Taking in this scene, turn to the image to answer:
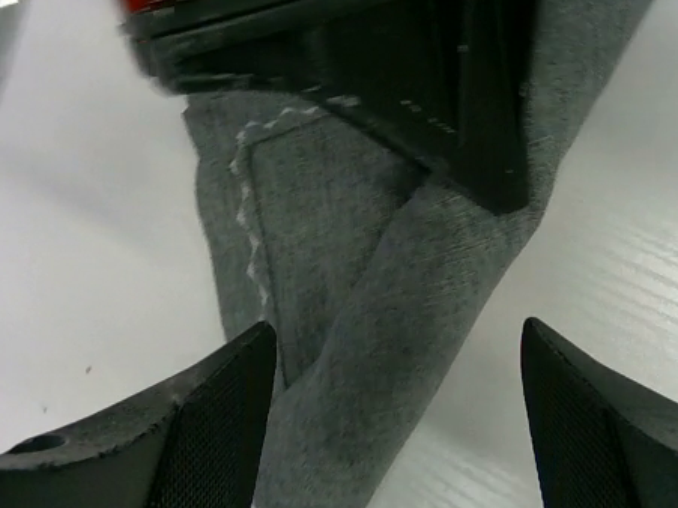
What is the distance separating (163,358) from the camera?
0.25m

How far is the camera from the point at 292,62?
0.12 m

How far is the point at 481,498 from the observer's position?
20.7 centimetres

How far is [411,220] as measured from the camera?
0.20 meters

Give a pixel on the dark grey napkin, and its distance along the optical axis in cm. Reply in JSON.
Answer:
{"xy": [348, 423], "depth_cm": 20.1}

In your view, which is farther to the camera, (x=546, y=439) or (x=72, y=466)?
(x=546, y=439)

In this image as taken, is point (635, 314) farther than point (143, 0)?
Yes

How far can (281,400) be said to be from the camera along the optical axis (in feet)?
0.73

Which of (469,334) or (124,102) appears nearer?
(469,334)

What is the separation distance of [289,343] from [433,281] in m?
0.07

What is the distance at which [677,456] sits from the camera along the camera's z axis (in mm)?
68

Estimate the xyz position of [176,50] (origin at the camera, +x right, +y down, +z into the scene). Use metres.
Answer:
(-0.030, -0.038, 0.113)

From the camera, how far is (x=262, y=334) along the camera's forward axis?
143 millimetres

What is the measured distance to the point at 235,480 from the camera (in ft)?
0.39

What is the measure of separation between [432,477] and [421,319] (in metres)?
0.06

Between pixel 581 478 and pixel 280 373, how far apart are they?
152 millimetres

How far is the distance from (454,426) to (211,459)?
0.428 ft

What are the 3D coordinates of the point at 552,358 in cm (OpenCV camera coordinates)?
(4.3, 2.1, 11.7)
